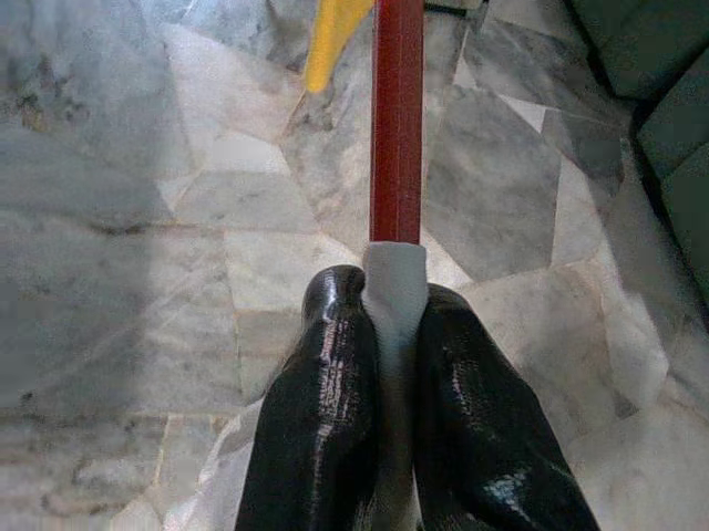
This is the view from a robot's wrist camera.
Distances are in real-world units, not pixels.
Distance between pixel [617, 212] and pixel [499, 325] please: 0.467 m
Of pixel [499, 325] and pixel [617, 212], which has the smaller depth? Pixel [499, 325]
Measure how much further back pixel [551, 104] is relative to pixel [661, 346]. 0.212 m
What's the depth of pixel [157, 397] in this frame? 0.646 m
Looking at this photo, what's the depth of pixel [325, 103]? 0.944 m
